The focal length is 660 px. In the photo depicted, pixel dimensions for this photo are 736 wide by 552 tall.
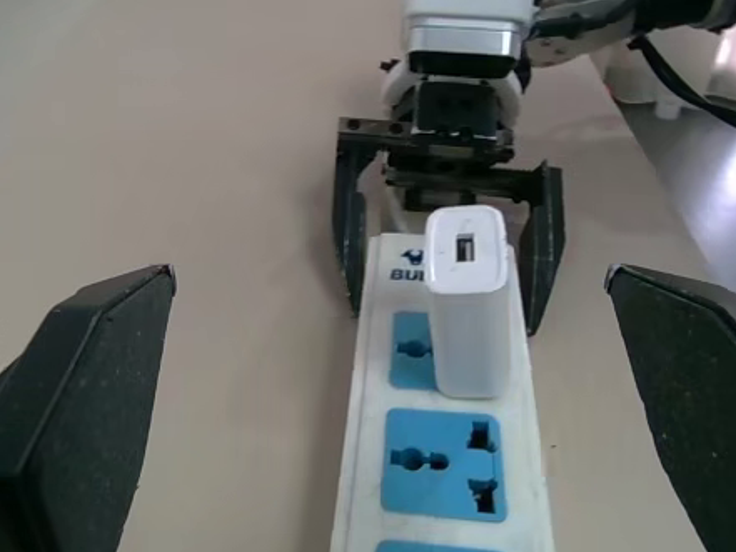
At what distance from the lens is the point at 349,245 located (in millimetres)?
279

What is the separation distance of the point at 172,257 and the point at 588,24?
22.8 centimetres

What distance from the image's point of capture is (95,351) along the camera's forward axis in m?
0.072

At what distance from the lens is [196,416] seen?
0.244 metres

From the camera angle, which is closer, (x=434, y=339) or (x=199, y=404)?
(x=434, y=339)

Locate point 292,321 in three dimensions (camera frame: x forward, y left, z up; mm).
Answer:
(279, 32, -19)

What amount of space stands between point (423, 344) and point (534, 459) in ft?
0.171

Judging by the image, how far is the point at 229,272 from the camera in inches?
11.85

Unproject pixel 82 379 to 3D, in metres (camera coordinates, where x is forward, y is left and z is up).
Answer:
(0.068, 0.030, -0.011)

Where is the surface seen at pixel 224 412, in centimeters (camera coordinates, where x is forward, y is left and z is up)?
(24.5, 5.4, -5.1)

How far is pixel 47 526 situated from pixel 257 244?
0.259 metres

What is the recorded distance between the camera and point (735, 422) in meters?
0.075

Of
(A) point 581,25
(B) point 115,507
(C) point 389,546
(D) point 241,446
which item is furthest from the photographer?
(A) point 581,25

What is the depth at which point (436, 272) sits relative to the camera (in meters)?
0.184

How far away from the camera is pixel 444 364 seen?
0.196 m

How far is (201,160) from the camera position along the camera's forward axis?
369mm

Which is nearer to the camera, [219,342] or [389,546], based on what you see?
[389,546]

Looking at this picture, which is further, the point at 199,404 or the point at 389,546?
the point at 199,404

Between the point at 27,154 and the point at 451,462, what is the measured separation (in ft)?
1.054

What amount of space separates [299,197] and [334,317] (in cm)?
8.8

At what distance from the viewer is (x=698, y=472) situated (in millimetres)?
83

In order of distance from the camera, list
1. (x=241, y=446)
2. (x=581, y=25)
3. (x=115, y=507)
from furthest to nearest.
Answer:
(x=581, y=25) → (x=241, y=446) → (x=115, y=507)

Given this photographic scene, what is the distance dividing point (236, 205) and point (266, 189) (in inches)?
0.78
